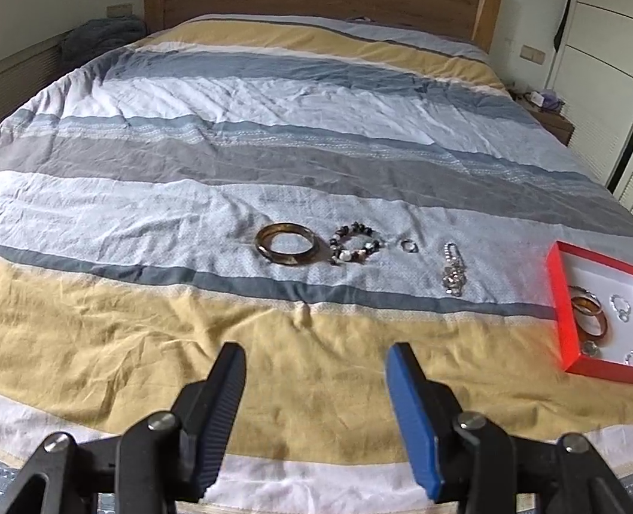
### Find the depth of the spot at pixel [298, 234]. Give it in mm.
464 mm

### Work out which of the spot at pixel [509, 107] and the spot at pixel [462, 328] is closer to the camera.
The spot at pixel [462, 328]

### Where along the depth axis is the spot at pixel [93, 365], counting from the camera (mm)?
291 mm

### Tell which is farther away: the spot at pixel [551, 289] or the spot at pixel [285, 106].
The spot at pixel [285, 106]

### Find the depth of the spot at pixel [384, 490]. Give it in mm.
248 mm

### How far is the spot at pixel [462, 328] to the spot at pixel [298, 234] (mm)?
228 mm

### Report the point-to-point distance between the spot at pixel [285, 106] and the spot at pixel [551, 289]. Give it in mm.
679 mm

